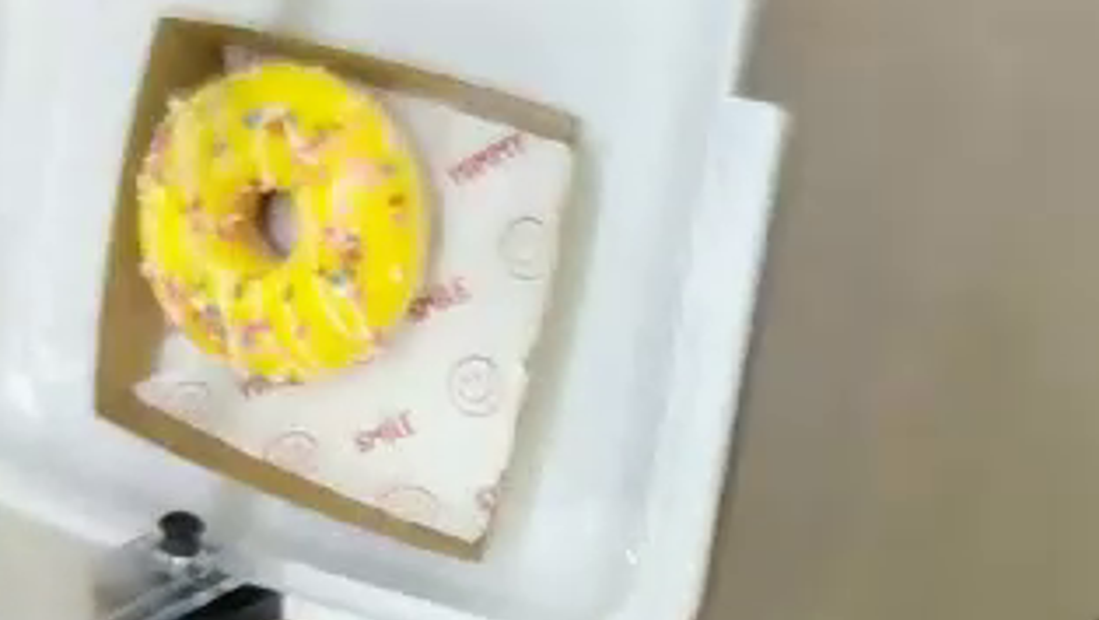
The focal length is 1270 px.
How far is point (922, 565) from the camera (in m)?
0.359
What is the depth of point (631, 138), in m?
0.356
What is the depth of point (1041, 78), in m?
0.338
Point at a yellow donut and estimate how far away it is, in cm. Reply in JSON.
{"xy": [278, 127], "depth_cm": 34.3}
